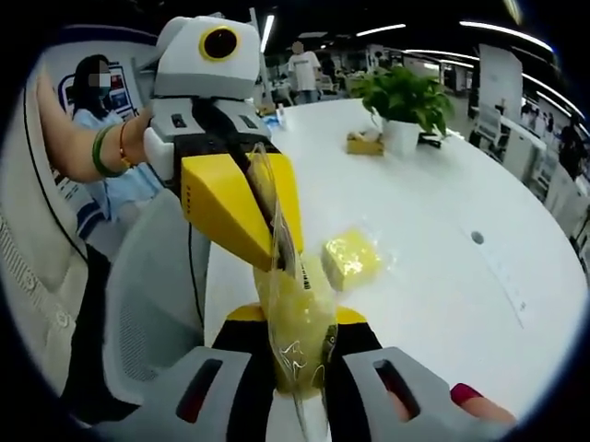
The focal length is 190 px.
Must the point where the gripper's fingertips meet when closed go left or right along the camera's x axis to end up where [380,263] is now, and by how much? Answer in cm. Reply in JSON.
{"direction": "right", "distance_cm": 12.3}

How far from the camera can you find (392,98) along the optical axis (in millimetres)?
470

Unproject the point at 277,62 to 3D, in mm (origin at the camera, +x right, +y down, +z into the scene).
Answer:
(-556, -4657, 4453)

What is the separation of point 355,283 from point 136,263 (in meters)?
0.39

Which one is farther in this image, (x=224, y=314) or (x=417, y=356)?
(x=224, y=314)

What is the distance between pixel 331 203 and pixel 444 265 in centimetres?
29.9

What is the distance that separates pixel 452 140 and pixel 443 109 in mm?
398

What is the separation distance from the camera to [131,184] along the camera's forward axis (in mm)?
676

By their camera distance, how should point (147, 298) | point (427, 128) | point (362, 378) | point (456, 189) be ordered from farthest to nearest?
point (427, 128) > point (456, 189) > point (147, 298) > point (362, 378)

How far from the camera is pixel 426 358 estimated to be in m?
0.18

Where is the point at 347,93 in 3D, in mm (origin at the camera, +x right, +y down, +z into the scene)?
(1369, -3370, 4392)

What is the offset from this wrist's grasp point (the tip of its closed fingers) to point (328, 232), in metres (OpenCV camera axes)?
(0.056, -0.024, 0.277)

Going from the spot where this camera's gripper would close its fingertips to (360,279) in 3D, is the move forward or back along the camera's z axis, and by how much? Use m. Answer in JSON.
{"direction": "forward", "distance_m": 0.166}

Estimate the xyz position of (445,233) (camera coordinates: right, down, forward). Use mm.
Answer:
(329, 35, 338)

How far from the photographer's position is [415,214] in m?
0.40

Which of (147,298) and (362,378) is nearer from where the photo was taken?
(362,378)

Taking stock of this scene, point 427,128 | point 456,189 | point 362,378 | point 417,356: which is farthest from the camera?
point 427,128

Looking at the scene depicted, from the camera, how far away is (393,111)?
1.687 ft

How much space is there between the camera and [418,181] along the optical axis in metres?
0.48

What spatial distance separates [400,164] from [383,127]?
146 millimetres

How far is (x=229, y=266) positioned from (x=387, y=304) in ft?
1.01

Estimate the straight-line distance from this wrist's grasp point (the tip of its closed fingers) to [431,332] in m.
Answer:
0.25

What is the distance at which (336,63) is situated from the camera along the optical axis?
4.17 meters

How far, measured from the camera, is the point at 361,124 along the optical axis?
0.91 meters

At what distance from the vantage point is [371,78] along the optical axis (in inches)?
20.24

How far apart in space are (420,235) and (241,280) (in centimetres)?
37.7

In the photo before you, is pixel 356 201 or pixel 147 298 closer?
pixel 147 298
